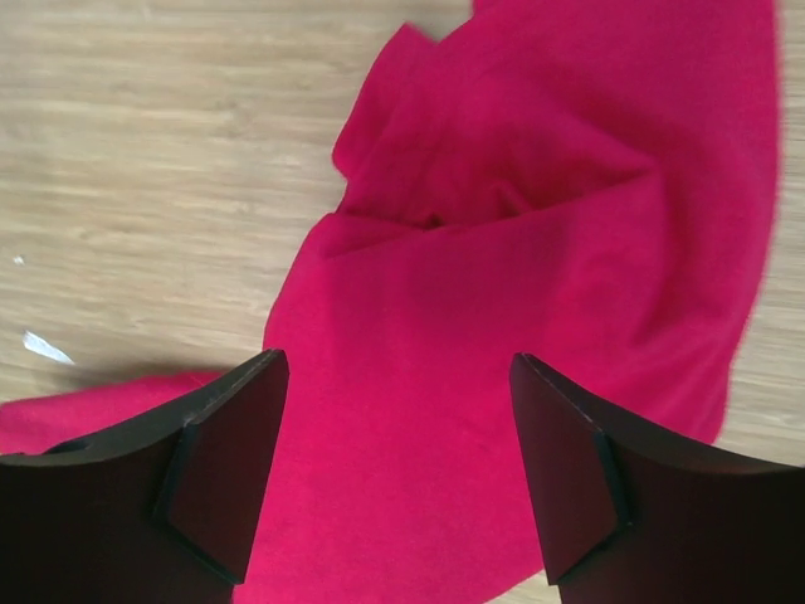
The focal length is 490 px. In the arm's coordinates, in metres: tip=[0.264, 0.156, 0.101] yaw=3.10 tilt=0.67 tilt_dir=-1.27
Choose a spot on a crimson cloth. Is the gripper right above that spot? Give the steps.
Crimson cloth: at (557, 166)
Spot straight below the gripper: (436, 308)
Offset right in the image ≈ 0.045 m
Offset up in the image ≈ 0.059 m
Image right, in the arm's axes = (cos(yaw), sin(yaw)) = (cos(3.10), sin(3.10)) = (-0.999, 0.042)
Image up, in the arm's axes = (-sin(yaw), cos(yaw)) = (-0.042, -0.999)
Move = offset right * image right + offset up * image up = 0.045 * (-0.999, 0.042) + 0.059 * (-0.042, -0.999) = (-0.047, -0.057) m
New position = tip + move = (0.264, 0.156) + (-0.047, -0.057) = (0.217, 0.099) m
Length of the move = sqrt((-0.047)^2 + (-0.057)^2) = 0.074 m
Lined up (within 0.02 m)? 0.074 >= 0.02, so no
